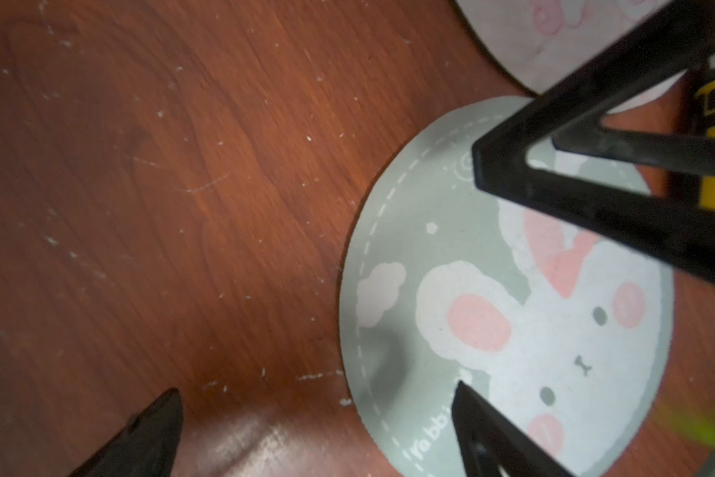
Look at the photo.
To point right at the pink unicorn coaster at (548, 29), I need to shift 11 centimetres right and 11 centimetres up.
In the pointing direction, the distance still to close between the jaws and the pink unicorn coaster at (548, 29) is 10 centimetres.
The side-to-side move that centers the gripper on the green bunny coaster at (485, 327) is 7 centimetres right.
The forward distance from the fingertips along the gripper's pointing direction to the green bunny coaster at (485, 327) is 3 centimetres.
